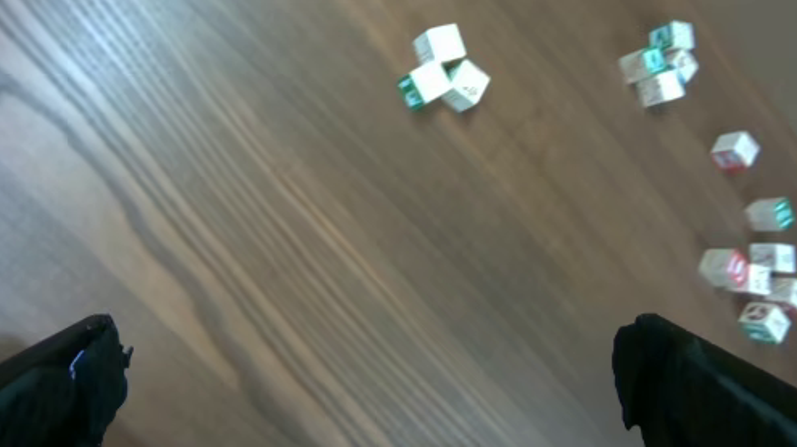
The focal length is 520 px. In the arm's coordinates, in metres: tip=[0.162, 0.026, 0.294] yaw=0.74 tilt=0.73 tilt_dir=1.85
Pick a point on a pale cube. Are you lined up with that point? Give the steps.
Pale cube: at (438, 45)
Where the gripper would land if it went straight down: (218, 275)
Error right in the picture ≈ 0.166 m
Error up in the picture ≈ 0.194 m
Picture right, in the arm's axes = (cos(yaw), sin(yaw)) = (cos(0.74), sin(0.74)) = (0.738, 0.674)
Picture up, in the arm's axes = (-sin(yaw), cos(yaw)) = (-0.674, 0.738)
Move = error right × picture right + error up × picture up = 0.166 × (0.738, 0.674) + 0.194 × (-0.674, 0.738) = (-0.008, 0.255) m
Target = tip + move = (0.162, 0.026) + (-0.008, 0.255) = (0.154, 0.281) m
Distance to move = √((-0.008)² + 0.255²) = 0.255 m
Lined up (within 0.02 m)? 0.255 ≥ 0.02, so no
